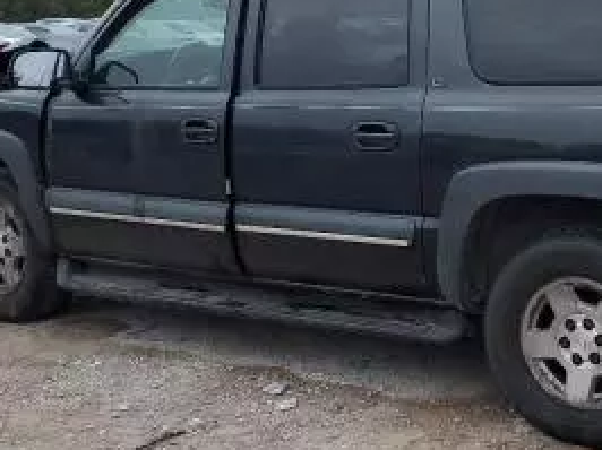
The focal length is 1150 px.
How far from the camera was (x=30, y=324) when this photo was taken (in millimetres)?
6269

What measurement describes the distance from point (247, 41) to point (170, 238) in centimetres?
98

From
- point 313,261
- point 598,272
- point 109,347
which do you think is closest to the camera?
point 598,272

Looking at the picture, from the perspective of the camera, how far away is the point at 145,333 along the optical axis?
236 inches

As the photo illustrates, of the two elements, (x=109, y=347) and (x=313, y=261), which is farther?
(x=109, y=347)

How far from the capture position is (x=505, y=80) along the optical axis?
425cm

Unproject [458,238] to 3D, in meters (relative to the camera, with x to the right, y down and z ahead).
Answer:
(0.59, 0.05, 4.31)

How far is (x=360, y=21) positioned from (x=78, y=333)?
237cm

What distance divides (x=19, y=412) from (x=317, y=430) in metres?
1.31

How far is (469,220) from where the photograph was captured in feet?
14.0

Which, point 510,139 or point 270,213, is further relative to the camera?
point 270,213

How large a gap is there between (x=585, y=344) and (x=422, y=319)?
2.54 feet

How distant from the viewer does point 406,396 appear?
485cm

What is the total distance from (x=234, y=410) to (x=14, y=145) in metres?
2.00

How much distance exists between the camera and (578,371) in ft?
13.6

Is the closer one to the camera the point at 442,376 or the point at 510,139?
the point at 510,139

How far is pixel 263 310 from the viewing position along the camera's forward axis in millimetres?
5129

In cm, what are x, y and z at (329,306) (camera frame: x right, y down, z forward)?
(12, 35, 497)

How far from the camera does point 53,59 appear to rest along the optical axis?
6.40 m

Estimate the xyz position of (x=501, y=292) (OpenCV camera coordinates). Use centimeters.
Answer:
(75, 26, 427)

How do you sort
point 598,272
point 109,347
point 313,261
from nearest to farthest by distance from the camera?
point 598,272 → point 313,261 → point 109,347

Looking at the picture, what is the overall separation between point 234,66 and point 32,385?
66.1 inches

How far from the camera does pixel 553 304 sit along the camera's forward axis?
13.8 feet
